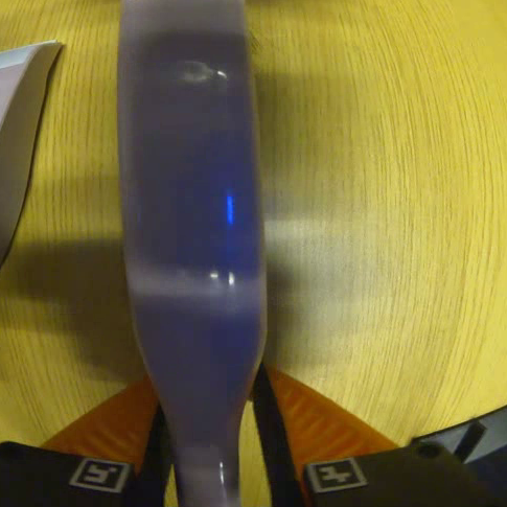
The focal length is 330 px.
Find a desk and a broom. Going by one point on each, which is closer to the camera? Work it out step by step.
Desk: pixel (431, 177), depth ≈ 12.4 cm
Broom: pixel (190, 177), depth ≈ 8.2 cm
Depths: 8.2 < 12.4
Closer: broom
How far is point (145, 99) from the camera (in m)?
0.078
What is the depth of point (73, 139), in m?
0.131
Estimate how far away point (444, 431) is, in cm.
14.1
